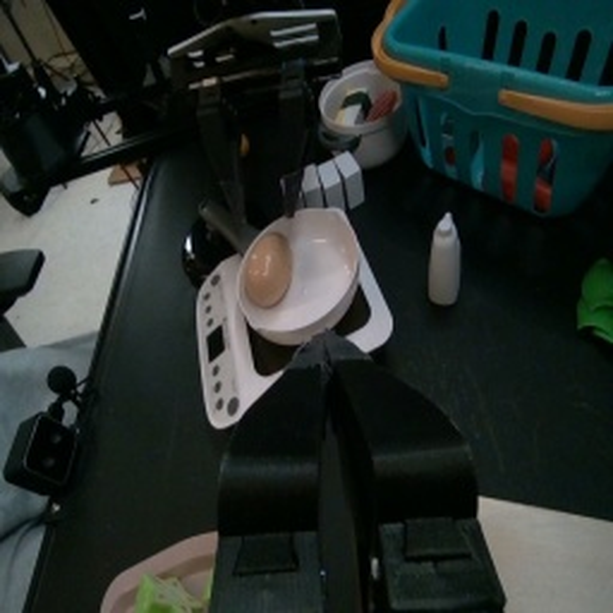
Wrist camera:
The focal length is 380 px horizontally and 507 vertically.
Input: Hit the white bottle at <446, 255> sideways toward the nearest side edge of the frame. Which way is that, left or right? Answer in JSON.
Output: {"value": "right"}
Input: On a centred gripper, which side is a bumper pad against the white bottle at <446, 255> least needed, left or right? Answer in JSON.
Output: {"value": "left"}
